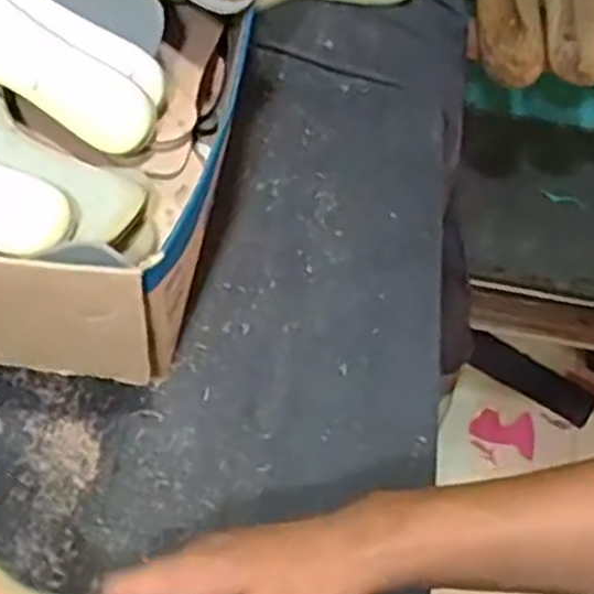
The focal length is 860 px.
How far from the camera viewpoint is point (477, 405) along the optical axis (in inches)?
63.56

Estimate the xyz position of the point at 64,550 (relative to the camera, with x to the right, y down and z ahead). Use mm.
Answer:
(-159, 172, 599)

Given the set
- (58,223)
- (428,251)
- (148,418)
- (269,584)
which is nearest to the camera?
(269,584)

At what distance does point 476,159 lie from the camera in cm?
107.2

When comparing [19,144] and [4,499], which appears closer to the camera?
[19,144]

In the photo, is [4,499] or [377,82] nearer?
[4,499]

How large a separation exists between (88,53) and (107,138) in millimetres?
60

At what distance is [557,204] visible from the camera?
3.488 feet

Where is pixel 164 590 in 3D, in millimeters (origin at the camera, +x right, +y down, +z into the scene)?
(-68, 150, 455)

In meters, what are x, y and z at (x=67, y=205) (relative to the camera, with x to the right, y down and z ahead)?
(-0.139, -0.056, 0.517)

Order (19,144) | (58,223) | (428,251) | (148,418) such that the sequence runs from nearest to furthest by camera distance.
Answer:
(58,223) < (19,144) < (148,418) < (428,251)

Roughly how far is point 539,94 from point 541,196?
154 mm

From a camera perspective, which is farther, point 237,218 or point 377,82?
point 377,82

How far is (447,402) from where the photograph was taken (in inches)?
63.01

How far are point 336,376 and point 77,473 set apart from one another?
0.659ft

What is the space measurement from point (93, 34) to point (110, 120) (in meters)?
0.061

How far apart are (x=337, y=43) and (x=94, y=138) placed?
308 mm

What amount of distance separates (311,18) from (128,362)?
0.419 metres

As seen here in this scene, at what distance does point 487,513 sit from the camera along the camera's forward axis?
0.461 metres

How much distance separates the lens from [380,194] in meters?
0.737

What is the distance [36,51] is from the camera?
576 mm

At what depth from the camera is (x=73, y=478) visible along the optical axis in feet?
2.049

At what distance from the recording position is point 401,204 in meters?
0.731
